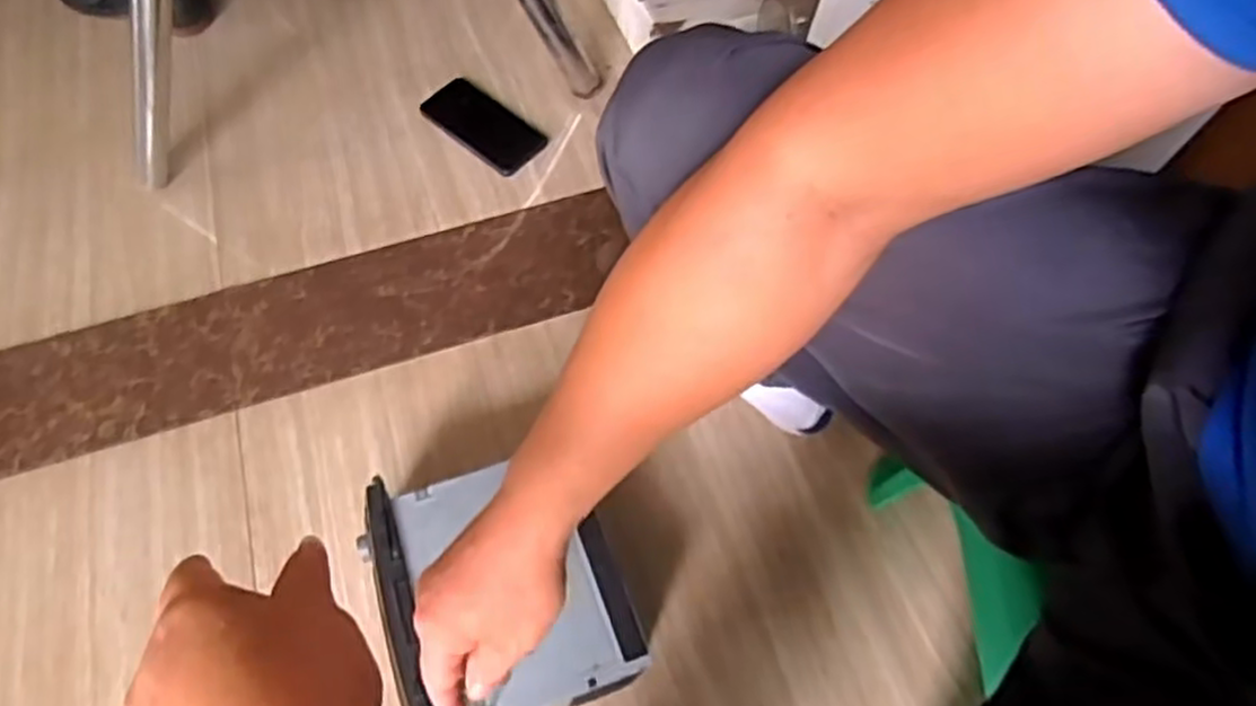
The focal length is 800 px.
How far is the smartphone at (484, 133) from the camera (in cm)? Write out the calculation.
Opposite edges: (435, 91), (531, 161)
True size parallel to the image plane ≈ 15.2 cm
Size in pixels = √((531 − 435)² + (161 − 91)²) = 119 px
Depth = focal length × true size ÷ size in pixels = 800 × 15.2 ÷ 119 = 102.2 cm
